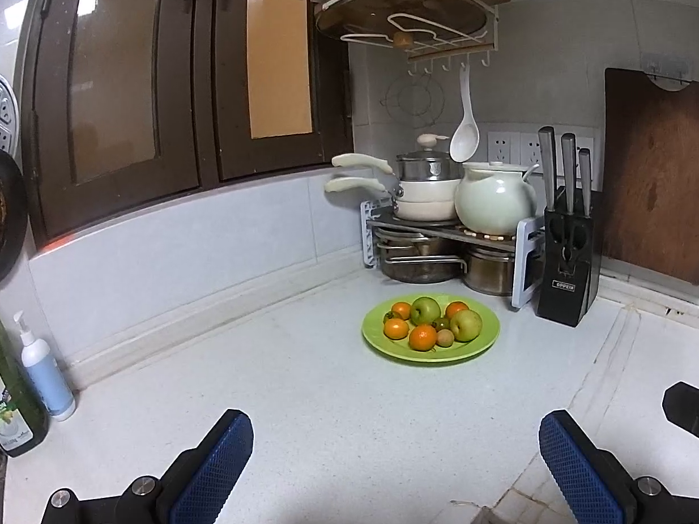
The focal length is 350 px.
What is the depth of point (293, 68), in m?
0.647
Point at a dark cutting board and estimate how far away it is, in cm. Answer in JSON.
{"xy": [665, 141], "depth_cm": 43.9}
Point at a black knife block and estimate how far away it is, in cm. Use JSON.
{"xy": [571, 236], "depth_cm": 49.4}
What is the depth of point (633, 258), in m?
0.577
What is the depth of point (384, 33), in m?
0.507
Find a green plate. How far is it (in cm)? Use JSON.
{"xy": [373, 326], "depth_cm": 57.0}
